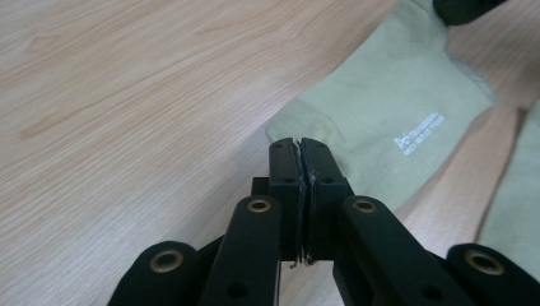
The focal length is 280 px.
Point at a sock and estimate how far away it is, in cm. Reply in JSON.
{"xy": [392, 107], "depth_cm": 16.5}
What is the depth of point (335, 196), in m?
0.080
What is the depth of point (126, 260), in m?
0.120
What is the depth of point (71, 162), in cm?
13.9
